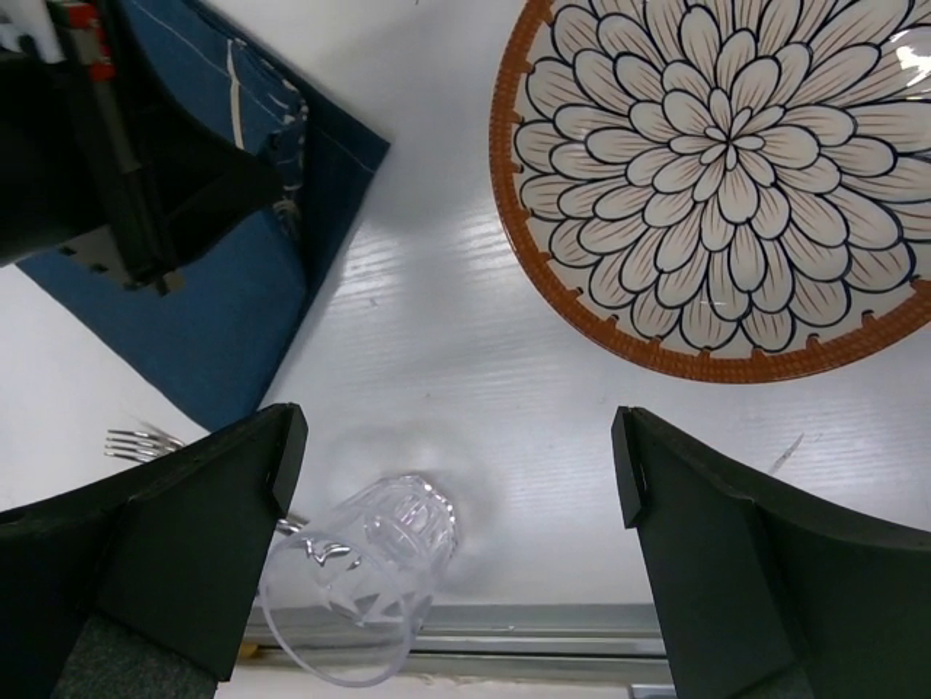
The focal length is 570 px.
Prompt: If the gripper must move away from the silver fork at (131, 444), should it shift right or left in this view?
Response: right

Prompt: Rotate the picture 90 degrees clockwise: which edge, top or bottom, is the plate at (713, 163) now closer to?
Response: bottom

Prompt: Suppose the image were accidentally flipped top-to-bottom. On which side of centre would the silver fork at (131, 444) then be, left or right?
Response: left

